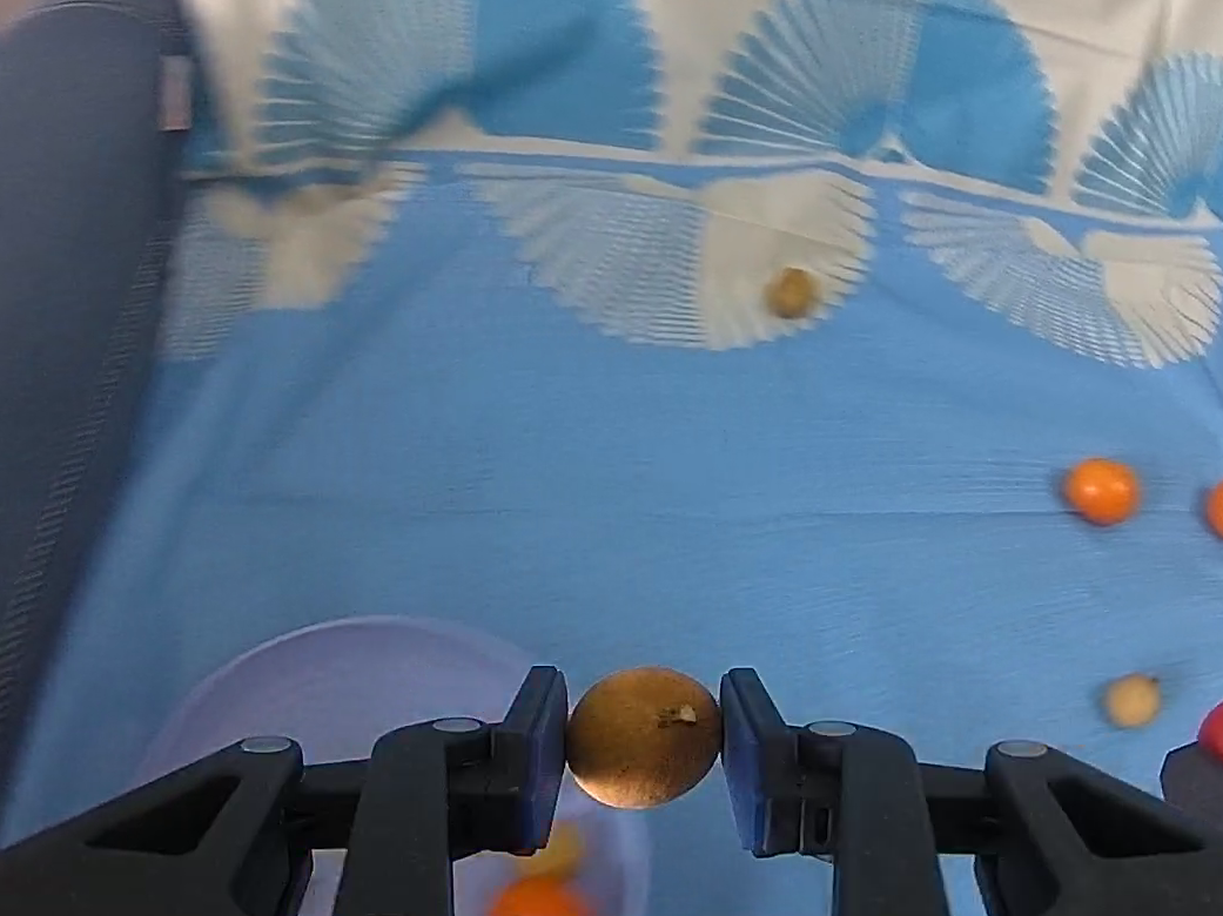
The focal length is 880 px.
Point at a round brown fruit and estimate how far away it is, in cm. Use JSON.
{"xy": [643, 736], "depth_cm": 13.0}
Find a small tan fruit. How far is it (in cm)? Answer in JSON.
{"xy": [1133, 699], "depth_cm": 34.2}
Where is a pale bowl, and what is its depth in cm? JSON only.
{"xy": [296, 667], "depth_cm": 32.1}
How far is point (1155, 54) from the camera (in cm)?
51.6
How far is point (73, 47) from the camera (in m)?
0.397
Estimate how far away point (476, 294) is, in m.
0.449
